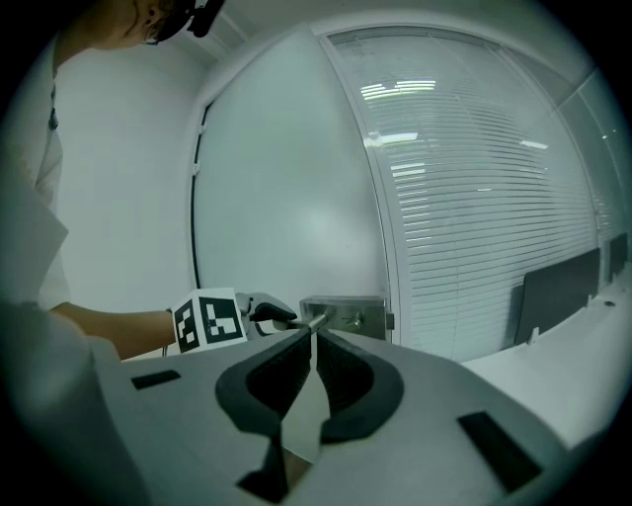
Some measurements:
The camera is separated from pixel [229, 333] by 13.6 centimeters.
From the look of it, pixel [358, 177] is 39.9 centimeters from the camera.
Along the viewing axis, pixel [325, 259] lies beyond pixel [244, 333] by 29.2 centimeters.
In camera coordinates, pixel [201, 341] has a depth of 10.7 centimeters.
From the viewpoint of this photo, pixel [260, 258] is 52.9 centimeters away.
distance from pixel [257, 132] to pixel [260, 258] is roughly 54.5 centimeters
